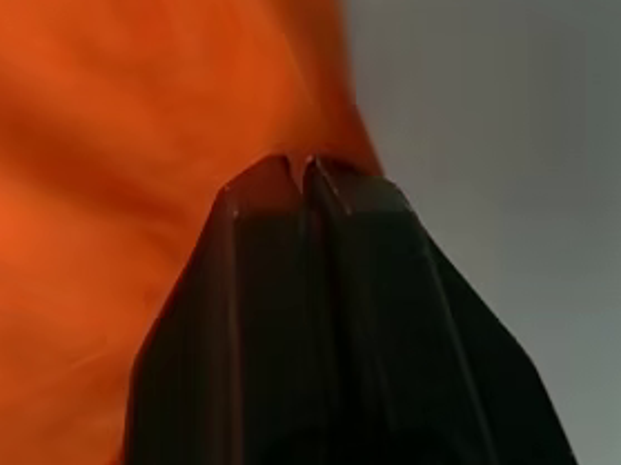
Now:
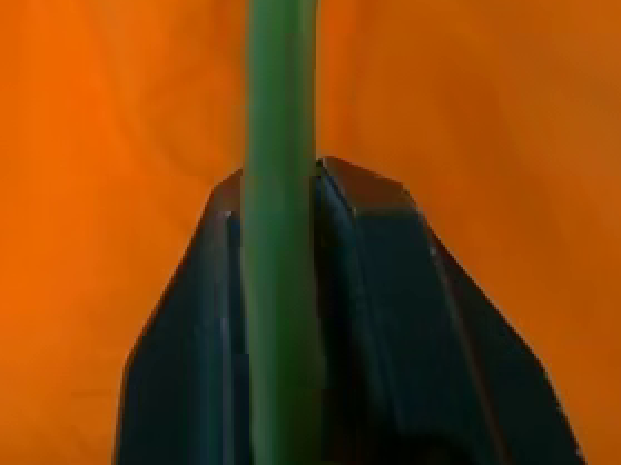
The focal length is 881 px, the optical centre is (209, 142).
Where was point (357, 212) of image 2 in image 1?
on the gripper
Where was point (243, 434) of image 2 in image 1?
on the gripper
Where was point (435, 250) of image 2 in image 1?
on the gripper
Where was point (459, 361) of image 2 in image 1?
on the gripper
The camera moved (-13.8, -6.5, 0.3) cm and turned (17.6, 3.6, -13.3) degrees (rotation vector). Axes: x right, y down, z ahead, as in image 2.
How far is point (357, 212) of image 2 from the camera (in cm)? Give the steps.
Match in image 1: it moves with the camera, so can't triangulate
Estimated depth ≈ 7.3 cm
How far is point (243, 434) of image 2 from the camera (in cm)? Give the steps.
Match in image 1: it moves with the camera, so can't triangulate
Estimated depth ≈ 6.0 cm
